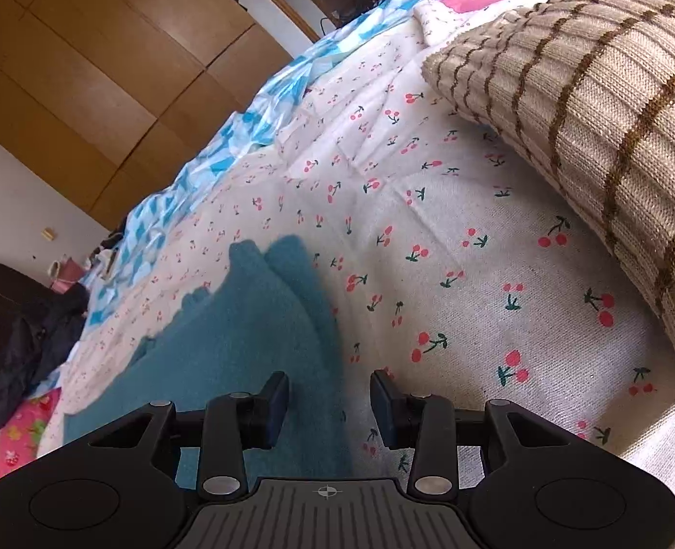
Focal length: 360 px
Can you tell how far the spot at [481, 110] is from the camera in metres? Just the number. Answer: 0.143
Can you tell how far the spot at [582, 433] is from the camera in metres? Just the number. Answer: 0.091
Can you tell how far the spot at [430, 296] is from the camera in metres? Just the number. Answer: 0.162
